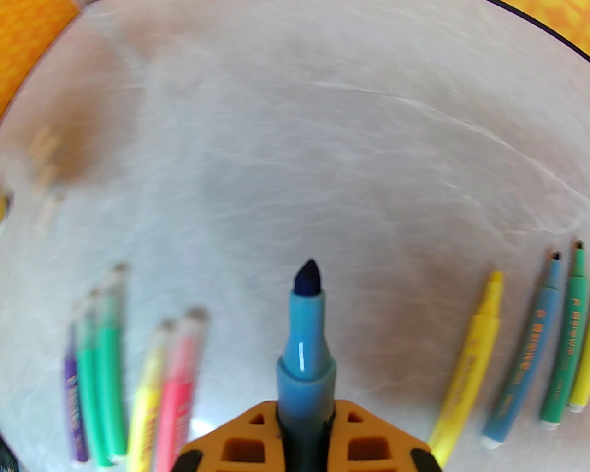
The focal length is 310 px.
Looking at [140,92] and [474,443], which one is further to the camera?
[140,92]

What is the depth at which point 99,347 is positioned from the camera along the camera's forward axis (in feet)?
0.53

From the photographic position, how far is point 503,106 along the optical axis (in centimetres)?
17.1

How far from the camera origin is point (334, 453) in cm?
6.2

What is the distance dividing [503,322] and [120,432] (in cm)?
24.6

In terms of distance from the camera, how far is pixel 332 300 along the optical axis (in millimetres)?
159

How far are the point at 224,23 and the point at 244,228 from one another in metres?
0.21

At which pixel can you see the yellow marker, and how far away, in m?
[470,368], 0.129 m

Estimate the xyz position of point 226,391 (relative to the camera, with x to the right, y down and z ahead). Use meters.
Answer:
(-0.039, 0.076, 0.155)

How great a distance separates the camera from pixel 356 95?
0.18 meters

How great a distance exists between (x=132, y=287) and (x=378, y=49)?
24.6 cm

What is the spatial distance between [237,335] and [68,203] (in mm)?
183

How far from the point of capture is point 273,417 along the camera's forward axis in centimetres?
7.6

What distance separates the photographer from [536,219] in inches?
5.98

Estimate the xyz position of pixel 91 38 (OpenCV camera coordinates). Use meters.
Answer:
(-0.295, -0.307, 0.269)

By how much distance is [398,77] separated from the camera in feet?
0.60

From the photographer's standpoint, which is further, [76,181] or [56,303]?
[76,181]

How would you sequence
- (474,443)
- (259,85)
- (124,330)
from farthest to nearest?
(259,85)
(124,330)
(474,443)
